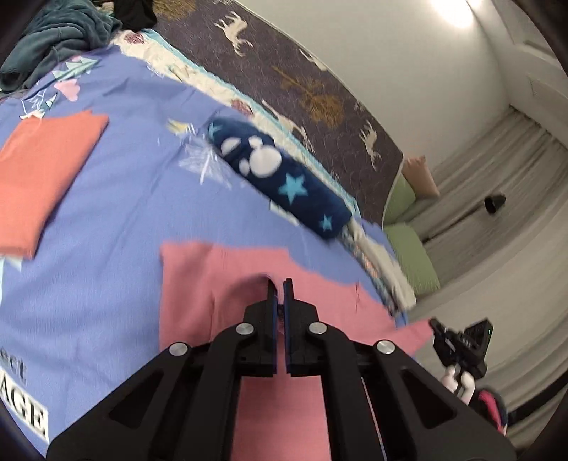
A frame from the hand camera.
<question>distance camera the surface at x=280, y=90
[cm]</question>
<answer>84.3</answer>
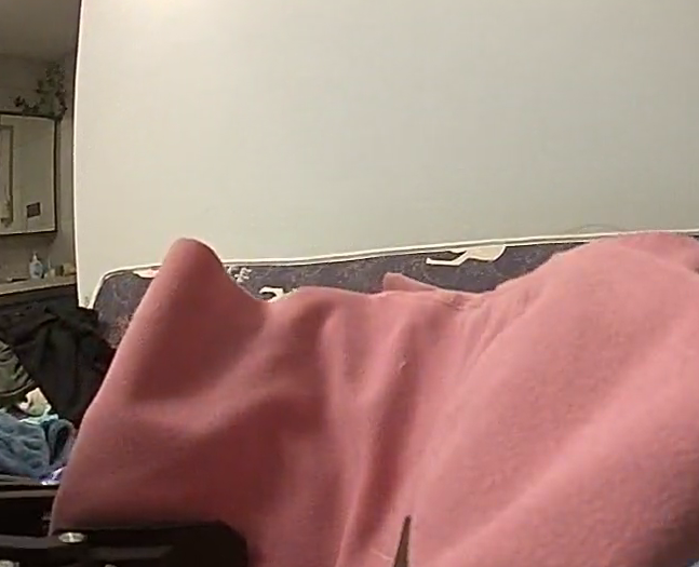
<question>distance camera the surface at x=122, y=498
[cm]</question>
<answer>16.9</answer>
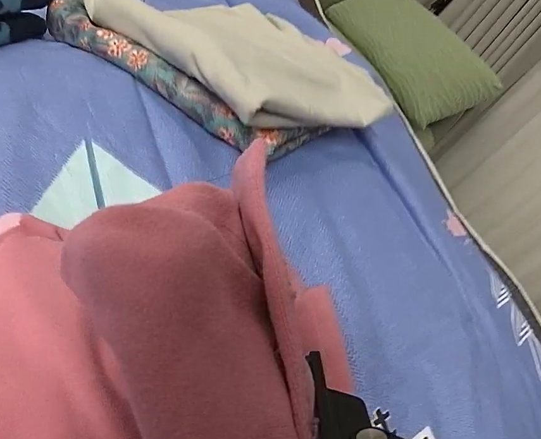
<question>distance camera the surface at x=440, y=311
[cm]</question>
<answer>27.1</answer>
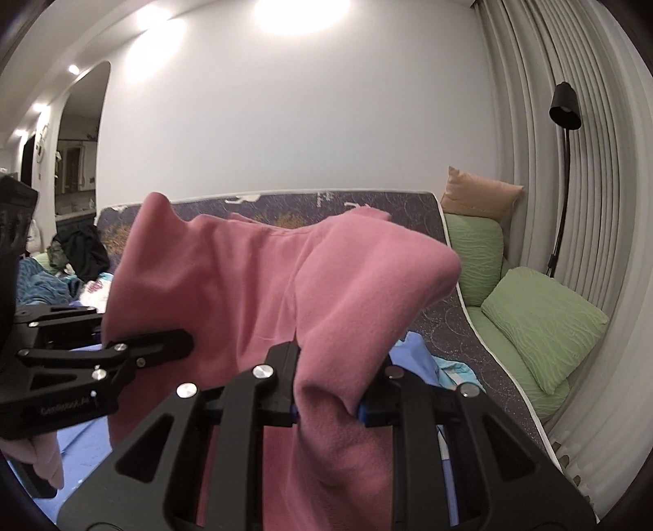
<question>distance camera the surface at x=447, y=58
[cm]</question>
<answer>96.5</answer>
